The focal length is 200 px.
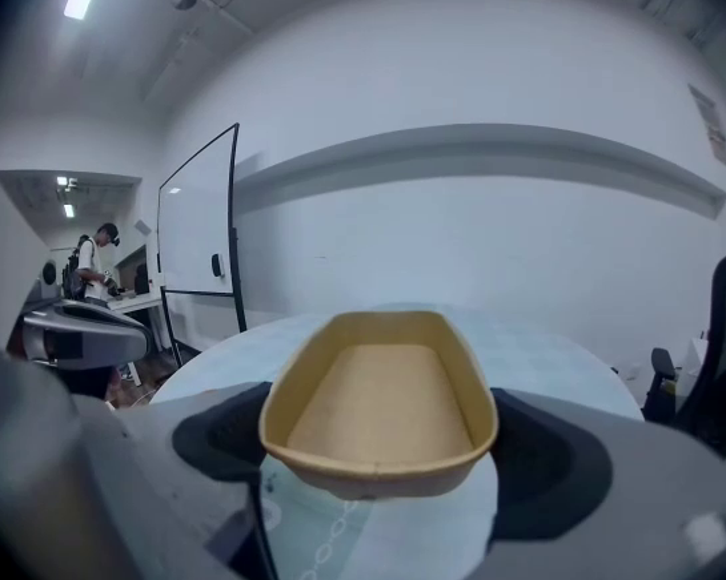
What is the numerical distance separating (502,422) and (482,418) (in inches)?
0.47

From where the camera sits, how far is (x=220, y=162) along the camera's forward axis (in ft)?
2.823

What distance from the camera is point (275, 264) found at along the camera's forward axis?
3.976ft

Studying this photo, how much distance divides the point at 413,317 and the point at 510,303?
0.840 metres

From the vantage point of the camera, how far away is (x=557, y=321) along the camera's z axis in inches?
26.37

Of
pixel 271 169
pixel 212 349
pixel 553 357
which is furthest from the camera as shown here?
pixel 271 169

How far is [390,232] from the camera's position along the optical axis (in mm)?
910

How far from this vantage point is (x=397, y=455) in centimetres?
9.4

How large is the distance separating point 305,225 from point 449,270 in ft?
2.610

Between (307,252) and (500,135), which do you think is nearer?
(500,135)

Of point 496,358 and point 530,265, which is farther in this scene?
point 530,265

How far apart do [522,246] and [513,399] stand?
908 mm

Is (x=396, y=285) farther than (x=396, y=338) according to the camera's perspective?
Yes

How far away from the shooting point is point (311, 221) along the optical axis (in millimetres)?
1065

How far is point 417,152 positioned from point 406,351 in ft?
3.158

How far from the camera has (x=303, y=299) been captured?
3.839 feet

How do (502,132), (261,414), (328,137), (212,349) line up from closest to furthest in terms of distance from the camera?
(261,414), (212,349), (502,132), (328,137)

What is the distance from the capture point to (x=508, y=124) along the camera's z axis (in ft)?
1.694

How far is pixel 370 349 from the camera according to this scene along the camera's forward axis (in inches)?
6.57

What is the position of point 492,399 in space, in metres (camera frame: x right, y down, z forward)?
(0.056, 0.049, 0.071)

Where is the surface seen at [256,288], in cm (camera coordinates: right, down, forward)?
(-73.6, -1.3, 131.3)

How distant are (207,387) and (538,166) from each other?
1324 mm

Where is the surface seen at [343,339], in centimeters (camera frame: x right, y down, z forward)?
(-1.8, 4.3, 17.1)
